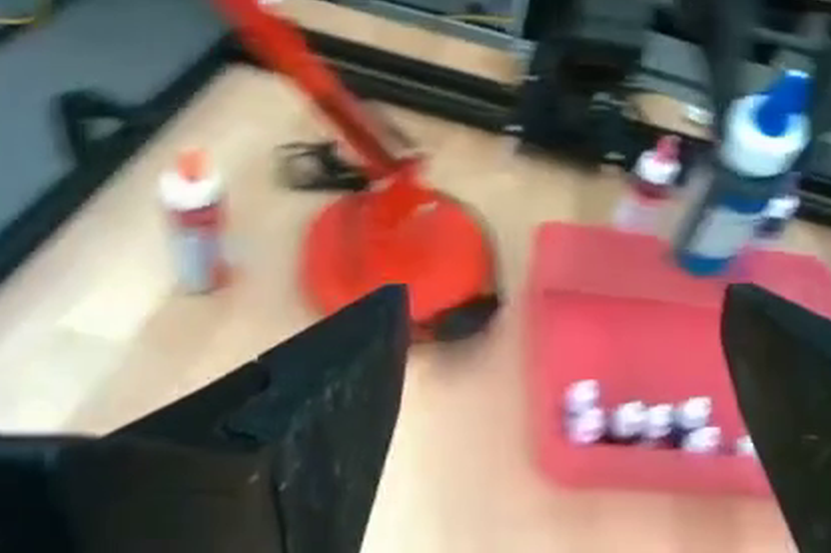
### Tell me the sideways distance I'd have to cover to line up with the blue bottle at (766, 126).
8.6 centimetres to the right

